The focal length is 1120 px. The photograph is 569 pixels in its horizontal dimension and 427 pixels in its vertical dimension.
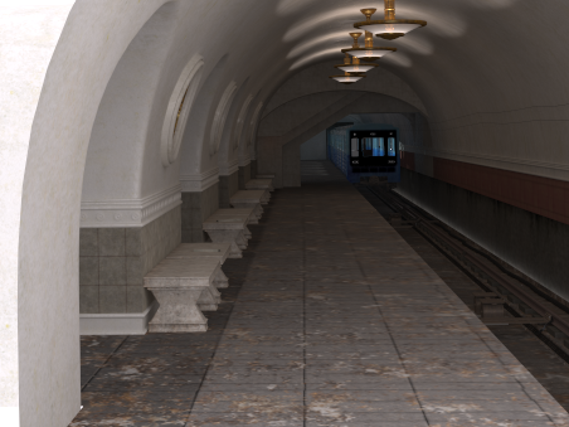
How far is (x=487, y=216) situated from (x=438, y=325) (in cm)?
1574

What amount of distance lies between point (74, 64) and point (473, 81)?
17895mm

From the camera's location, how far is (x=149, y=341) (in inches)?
387

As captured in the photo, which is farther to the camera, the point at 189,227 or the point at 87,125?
the point at 189,227

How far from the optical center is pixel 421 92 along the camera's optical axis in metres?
33.0

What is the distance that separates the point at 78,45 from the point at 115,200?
13.1ft

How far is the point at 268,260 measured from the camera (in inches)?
628

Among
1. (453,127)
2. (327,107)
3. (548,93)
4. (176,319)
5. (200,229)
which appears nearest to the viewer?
(176,319)

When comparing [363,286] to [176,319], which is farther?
[363,286]

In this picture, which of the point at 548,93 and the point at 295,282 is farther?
the point at 548,93

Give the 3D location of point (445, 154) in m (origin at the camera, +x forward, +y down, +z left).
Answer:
(32.35, -1.72, -4.62)

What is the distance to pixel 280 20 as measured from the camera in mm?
16733

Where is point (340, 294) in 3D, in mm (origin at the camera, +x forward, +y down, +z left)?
(12562, 889, -619)

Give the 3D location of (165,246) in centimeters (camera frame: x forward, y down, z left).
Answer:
(1194, 35, 127)

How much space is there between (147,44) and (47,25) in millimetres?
1605

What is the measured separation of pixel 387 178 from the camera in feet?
153

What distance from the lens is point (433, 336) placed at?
9.93 m

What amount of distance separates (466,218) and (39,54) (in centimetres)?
2252

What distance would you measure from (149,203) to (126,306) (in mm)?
1022

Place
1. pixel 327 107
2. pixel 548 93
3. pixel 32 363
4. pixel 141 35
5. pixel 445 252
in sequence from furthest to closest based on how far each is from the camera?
pixel 327 107 > pixel 445 252 > pixel 548 93 > pixel 141 35 > pixel 32 363

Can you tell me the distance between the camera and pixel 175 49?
32.7 ft

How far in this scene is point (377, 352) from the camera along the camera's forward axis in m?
9.28

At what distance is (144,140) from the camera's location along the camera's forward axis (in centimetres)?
1008
